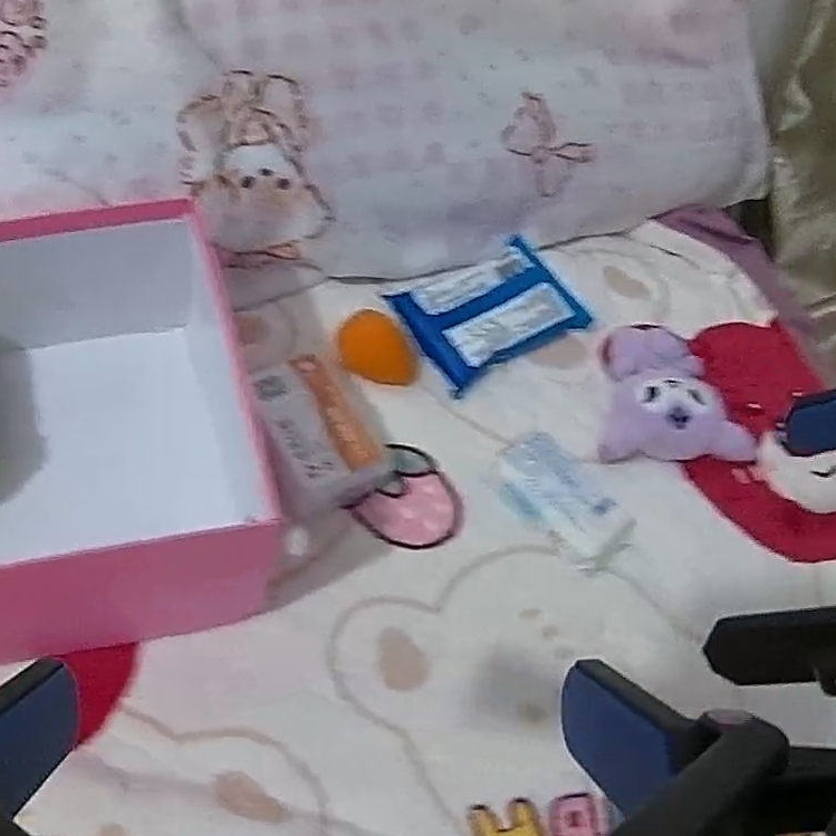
Q: Is the pink pillow at (303, 11) to the right of the small white packet or to the left of it, in the image?
A: Left
Q: On screen, must the pink pillow at (303, 11) move down or up to reach the small white packet?
A: Down
Q: quick one: does the purple plush move right or left to get to the pink pillow at (303, 11)?
A: Left
